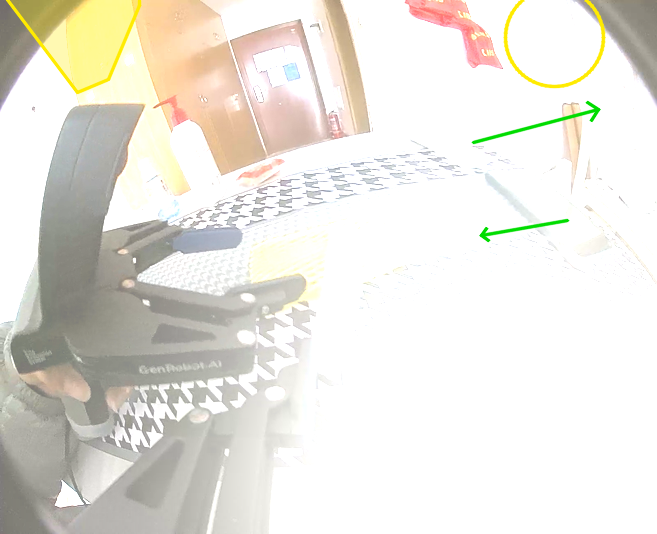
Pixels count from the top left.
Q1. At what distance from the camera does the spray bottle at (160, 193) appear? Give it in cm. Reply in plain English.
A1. It's about 35.4 centimetres away.

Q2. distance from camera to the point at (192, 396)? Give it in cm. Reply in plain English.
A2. That's 13.4 centimetres.

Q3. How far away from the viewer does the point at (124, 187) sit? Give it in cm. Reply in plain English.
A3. Roughly 114.4 centimetres from the viewpoint.

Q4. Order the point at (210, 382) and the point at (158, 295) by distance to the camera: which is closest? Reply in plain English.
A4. The nearer one is the point at (158, 295).

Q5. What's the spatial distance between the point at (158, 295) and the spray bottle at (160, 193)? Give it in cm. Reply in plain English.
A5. Straight line: 37.2 centimetres.

